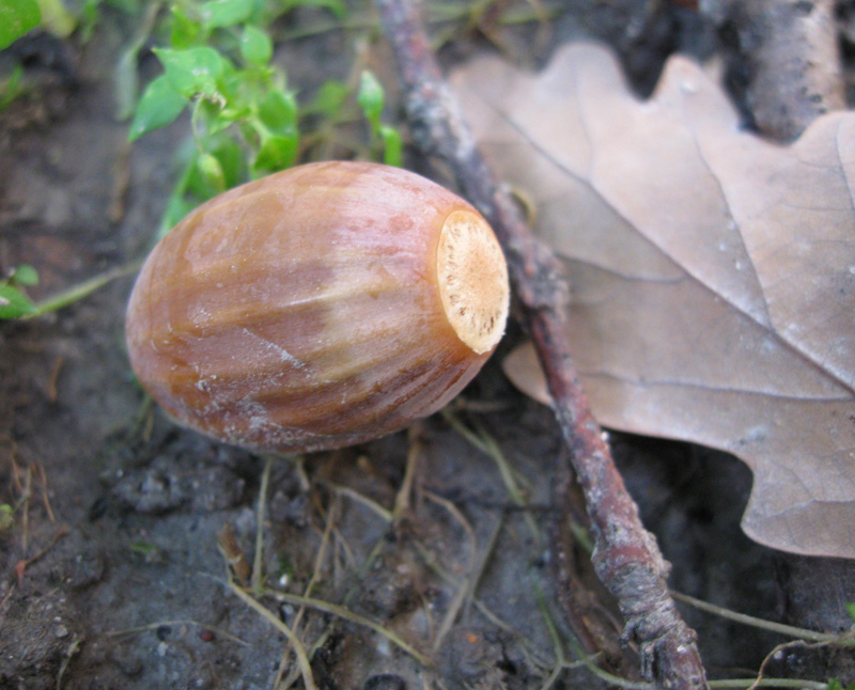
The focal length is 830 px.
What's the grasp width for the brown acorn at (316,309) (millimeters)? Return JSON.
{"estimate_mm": 19}

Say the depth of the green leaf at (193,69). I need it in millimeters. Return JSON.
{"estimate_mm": 62}

